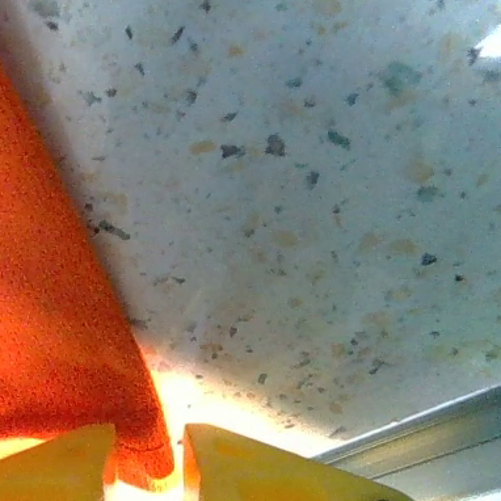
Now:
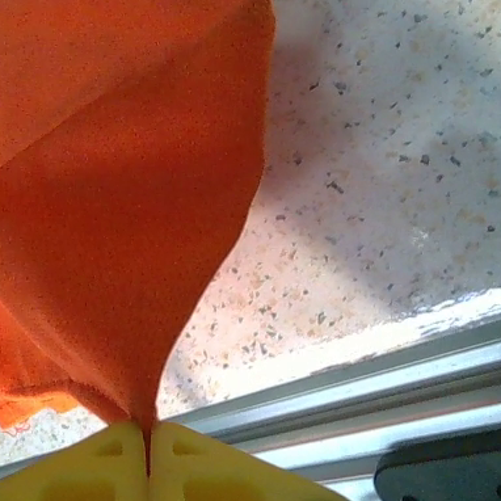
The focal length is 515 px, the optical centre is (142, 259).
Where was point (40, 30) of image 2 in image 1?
out of view
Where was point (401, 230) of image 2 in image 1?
[260, 288]
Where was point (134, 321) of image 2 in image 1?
moved
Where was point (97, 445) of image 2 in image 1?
on the gripper
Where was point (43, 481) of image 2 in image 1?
on the gripper
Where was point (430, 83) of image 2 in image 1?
out of view
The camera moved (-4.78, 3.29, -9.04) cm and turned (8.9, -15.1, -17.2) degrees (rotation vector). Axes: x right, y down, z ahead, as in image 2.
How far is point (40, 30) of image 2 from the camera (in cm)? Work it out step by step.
Match in image 1: out of view, so can't triangulate
Depth by eye ≈ 20.1 cm
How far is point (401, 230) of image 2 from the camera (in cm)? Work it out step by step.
Match in image 1: (260, 288)
Lens distortion: small
Corrected for the turn = (260, 288) rotated by (-8.9, 15.1, 17.2) degrees = (390, 437)
Disparity in y = 437 - 230 = 207 px
Pixels from centre = 437 - 259 = 178 px
Depth = (focal length * move down - pixels from centre * move ahead) / disparity = (515 * 3.29 - 178 * (-9.04)) / 207 = (1694.35 - (-1609.12)) / 207 = 3303.47 / 207 = 16.0 cm
